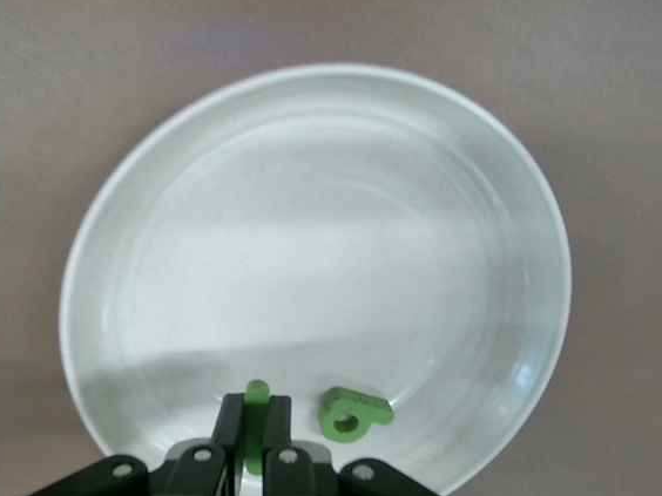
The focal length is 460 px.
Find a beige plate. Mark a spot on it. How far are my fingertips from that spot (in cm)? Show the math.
Where the fingertips would meet: at (259, 423), depth ≈ 16.4 cm
Beige plate: at (204, 185), depth ≈ 17.0 cm
Forward = object depth - fingertip depth = 17.0 - 16.4 = 0.6 cm
Right of the fingertips ≈ -2.1 cm
Down from the fingertips ≈ -8.7 cm
Total distance = sqrt(forward^2 + right^2 + down^2) = sqrt(0.6^2 + (-2.1)^2 + (-8.7)^2) = 9.0 cm
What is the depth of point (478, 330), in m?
0.204
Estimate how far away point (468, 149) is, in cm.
17.1
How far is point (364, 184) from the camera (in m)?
0.181
